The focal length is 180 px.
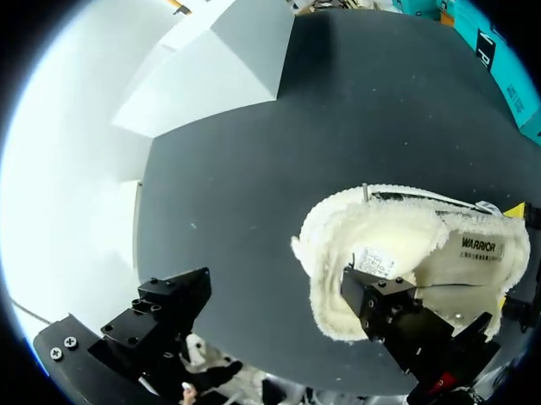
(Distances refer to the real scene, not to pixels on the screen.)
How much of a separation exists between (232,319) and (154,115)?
0.38 meters

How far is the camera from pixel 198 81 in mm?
184

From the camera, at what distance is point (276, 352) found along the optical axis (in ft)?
0.58

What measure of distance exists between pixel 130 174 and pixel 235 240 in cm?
113.2

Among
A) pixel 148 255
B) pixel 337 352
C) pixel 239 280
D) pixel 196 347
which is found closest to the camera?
pixel 337 352

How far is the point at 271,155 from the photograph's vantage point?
0.22 meters

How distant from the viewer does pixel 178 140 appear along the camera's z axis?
1.058 ft

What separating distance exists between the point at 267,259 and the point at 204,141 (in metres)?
0.21

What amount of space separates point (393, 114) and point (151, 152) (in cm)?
50.0

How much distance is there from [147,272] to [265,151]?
392 millimetres

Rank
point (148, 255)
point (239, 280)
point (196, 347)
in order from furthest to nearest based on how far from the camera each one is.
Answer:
point (196, 347) → point (148, 255) → point (239, 280)

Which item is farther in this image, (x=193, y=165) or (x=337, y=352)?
(x=193, y=165)

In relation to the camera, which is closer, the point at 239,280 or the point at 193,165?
the point at 239,280

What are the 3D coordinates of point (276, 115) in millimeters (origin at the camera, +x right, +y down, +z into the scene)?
(7, -115, 221)

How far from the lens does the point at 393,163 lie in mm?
150

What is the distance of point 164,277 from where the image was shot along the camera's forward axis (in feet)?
0.99

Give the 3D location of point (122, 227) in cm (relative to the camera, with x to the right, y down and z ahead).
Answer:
(-86.7, 13.9, 80.3)

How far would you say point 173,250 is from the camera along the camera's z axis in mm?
288

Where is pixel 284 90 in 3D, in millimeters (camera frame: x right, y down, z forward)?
(18, -157, 221)

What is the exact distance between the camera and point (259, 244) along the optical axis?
0.21 meters

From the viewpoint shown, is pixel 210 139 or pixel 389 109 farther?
pixel 210 139

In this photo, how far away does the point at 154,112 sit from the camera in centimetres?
25.8

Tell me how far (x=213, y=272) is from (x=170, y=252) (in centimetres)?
12.0
